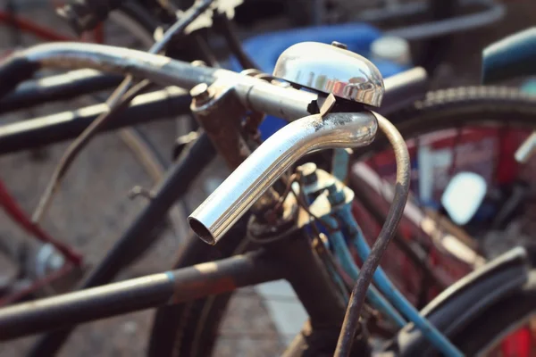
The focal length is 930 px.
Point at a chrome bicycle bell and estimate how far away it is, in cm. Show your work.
Pixel: (331, 71)
Edge pixels: (280, 56), (383, 87)
Size in the image = √((383 - 280)² + (87 - 56)²) = 108 px
Actual size ≈ 6.0 cm
Depth = focal length × actual size / size in the image = 930 × 6.0 / 108 = 51.7 cm
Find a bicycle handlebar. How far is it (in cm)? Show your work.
Pixel: (277, 166)
Edge pixels: (191, 225), (366, 111)
Size in the image = √((366 - 191)² + (225 - 111)²) = 209 px
Actual size ≈ 10.9 cm
Depth = focal length × actual size / size in the image = 930 × 10.9 / 209 = 48.5 cm
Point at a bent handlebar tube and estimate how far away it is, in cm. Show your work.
Pixel: (169, 74)
Edge pixels: (19, 53), (311, 101)
Size in the image = √((311 - 19)² + (101 - 53)²) = 296 px
Actual size ≈ 19.7 cm
Depth = focal length × actual size / size in the image = 930 × 19.7 / 296 = 61.9 cm
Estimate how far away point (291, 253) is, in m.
0.62
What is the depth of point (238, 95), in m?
0.56
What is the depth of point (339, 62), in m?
0.51
